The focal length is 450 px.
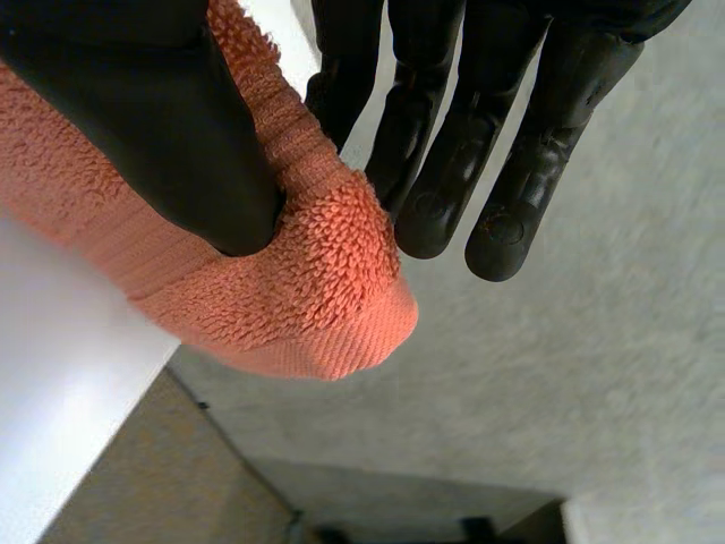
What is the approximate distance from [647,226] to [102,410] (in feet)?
2.278

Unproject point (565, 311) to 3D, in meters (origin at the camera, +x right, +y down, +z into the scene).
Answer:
(0.347, 0.072, 0.745)

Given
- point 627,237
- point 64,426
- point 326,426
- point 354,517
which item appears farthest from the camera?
point 354,517

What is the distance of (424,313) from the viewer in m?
0.812

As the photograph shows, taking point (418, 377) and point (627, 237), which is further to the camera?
point (418, 377)

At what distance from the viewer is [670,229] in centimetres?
62.9

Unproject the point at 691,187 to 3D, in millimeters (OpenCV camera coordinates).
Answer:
(446, -108, 591)

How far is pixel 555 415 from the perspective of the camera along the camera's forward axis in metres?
0.895

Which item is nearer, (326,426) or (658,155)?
(658,155)

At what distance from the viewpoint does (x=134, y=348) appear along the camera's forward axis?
22.3 centimetres

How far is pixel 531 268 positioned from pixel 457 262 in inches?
4.61

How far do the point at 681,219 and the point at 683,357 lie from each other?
27.5 centimetres

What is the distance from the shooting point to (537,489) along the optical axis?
1.055 meters

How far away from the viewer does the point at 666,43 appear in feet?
1.668

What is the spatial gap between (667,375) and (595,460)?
286 millimetres

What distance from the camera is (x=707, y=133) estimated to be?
552 mm

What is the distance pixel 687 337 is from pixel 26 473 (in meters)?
0.867

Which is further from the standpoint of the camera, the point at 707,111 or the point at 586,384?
the point at 586,384

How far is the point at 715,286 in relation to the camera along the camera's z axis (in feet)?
2.179

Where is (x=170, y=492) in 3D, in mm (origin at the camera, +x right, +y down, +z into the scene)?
(-449, 535, 1056)

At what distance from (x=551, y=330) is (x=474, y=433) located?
0.340m

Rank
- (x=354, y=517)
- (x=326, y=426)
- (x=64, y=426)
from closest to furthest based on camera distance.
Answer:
(x=64, y=426), (x=326, y=426), (x=354, y=517)

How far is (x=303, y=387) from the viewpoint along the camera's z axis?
3.317 feet
